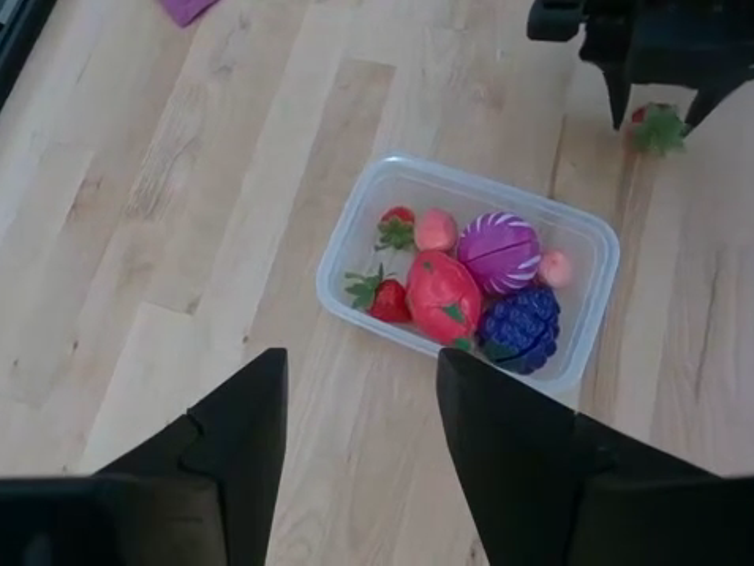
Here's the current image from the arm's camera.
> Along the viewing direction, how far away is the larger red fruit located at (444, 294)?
approx. 32.2 cm
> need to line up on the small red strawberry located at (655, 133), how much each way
right by 24.3 cm / up by 3.3 cm
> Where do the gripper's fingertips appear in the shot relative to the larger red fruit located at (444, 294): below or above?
below
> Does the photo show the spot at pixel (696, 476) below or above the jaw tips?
below
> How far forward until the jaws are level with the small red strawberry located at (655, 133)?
approx. 30.7 cm
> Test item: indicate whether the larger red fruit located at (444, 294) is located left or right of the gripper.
right
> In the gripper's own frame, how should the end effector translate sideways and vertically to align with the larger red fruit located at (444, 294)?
right by 6.7 cm / down by 5.9 cm
